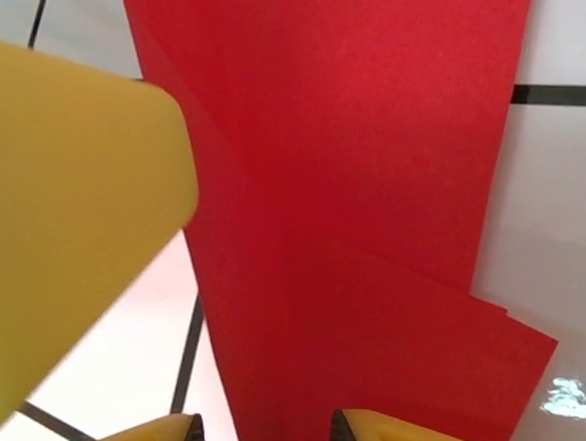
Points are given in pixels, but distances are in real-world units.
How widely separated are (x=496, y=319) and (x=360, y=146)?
0.145 feet

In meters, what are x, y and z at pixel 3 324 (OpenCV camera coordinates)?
(-0.023, 0.008, 0.043)

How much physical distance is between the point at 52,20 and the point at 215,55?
0.082 m

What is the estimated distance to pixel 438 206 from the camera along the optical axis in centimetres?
11.4

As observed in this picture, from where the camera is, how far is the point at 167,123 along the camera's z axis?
0.064m

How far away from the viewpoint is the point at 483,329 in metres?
0.106

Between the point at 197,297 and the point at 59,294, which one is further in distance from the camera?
the point at 197,297

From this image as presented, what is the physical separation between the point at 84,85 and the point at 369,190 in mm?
77

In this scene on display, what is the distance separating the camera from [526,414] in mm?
101

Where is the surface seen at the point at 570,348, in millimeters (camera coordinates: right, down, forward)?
(47, 22, 99)

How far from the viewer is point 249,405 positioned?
0.125 metres

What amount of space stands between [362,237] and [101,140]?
7.5 centimetres

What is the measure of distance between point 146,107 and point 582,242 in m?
0.080

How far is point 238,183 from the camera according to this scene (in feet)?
0.434

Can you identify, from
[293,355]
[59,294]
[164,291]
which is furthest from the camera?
[164,291]

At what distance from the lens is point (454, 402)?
106 mm

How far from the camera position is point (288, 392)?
0.399ft

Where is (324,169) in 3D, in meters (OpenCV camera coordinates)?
(0.007, -0.011, 0.126)

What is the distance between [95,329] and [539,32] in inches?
5.07

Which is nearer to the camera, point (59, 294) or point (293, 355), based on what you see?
point (59, 294)

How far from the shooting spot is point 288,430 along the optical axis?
0.120 meters

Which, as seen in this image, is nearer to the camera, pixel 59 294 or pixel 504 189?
pixel 59 294

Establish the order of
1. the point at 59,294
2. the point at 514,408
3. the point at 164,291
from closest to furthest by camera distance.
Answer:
the point at 59,294 < the point at 514,408 < the point at 164,291
